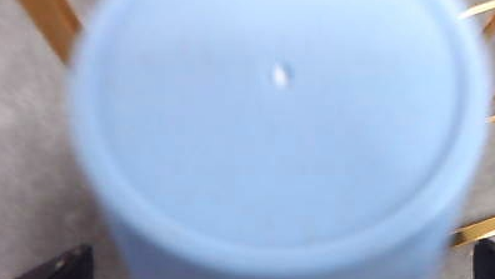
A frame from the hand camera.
hand move to the pale blue cup seen at column 279, row 88 (m): left: 0.001, then up: 0.050, then back: 0.034
